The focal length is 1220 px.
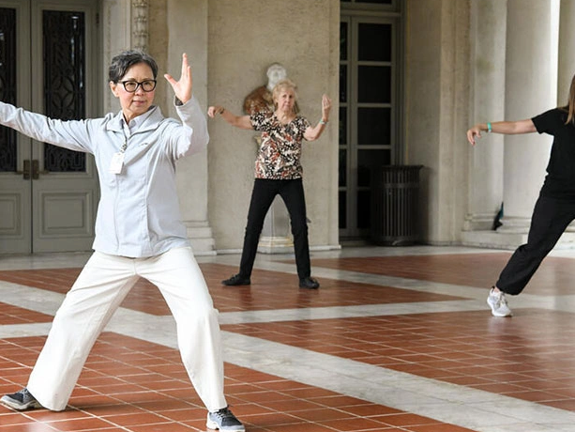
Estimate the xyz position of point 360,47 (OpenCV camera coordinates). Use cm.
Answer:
(100, -231, 1676)

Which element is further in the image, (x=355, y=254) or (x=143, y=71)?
(x=355, y=254)

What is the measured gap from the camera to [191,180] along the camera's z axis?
14654mm

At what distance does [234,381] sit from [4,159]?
8.66 metres

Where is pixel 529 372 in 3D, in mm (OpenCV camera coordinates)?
(1323, 854, 6661)

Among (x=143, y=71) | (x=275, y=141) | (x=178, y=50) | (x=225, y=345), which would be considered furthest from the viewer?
(x=178, y=50)

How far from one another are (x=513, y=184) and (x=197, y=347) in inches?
442

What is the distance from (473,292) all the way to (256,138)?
5.06m

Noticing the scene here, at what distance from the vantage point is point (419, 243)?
16779 mm

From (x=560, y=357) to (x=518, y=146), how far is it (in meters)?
8.82

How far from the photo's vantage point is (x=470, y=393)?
600 centimetres

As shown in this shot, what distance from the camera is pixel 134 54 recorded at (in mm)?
5243

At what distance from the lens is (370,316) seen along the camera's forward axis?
9.02 metres

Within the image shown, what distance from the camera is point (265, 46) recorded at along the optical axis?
15064 mm

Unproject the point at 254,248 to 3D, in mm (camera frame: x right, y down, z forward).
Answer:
(-296, 292, 11010)

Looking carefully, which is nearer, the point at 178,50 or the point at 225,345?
the point at 225,345

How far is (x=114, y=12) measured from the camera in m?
14.3

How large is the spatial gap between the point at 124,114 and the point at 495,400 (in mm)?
2219

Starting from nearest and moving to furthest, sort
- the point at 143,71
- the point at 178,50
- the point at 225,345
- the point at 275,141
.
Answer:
the point at 143,71 < the point at 225,345 < the point at 275,141 < the point at 178,50

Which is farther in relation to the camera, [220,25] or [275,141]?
[220,25]

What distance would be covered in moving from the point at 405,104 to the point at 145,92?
39.4 feet

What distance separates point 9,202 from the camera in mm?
14314

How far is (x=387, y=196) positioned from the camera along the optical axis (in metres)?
16.3
